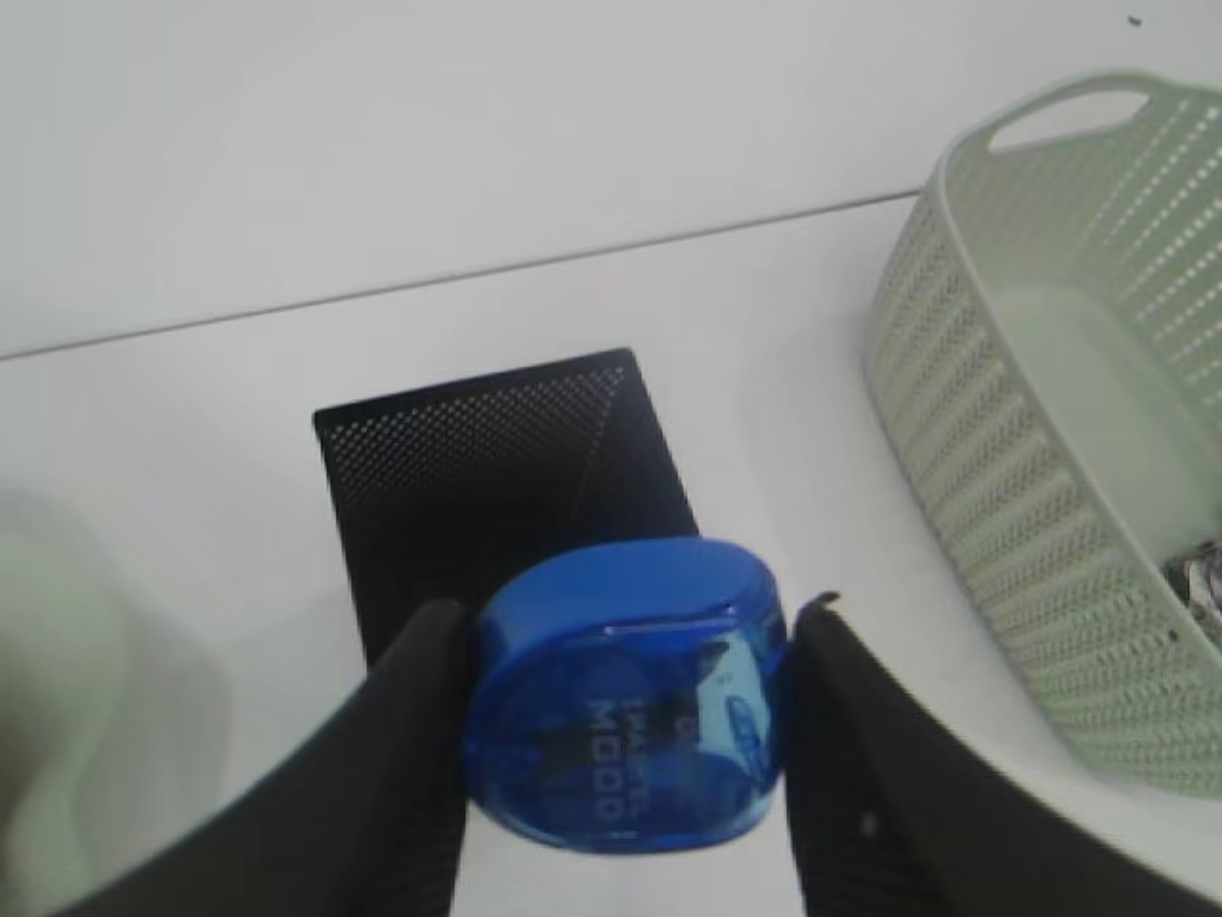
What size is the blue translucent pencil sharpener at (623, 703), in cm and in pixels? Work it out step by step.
Actual span ~ 3.5 cm
Endpoints: (615, 850), (633, 543)
Span in the image = sqrt((633 - 615)**2 + (850 - 543)**2) = 308 px
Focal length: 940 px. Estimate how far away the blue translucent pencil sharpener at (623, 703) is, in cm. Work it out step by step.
Distance = focal length * actual span / span in the image = 940 * 3.5 / 308 = 10.7 cm
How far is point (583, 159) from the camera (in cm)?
37.4
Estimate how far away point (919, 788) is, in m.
0.078
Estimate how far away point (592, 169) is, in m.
0.372
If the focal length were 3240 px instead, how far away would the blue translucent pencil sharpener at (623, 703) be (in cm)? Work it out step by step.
Distance = focal length * actual span / span in the image = 3240 * 3.5 / 308 = 36.8 cm
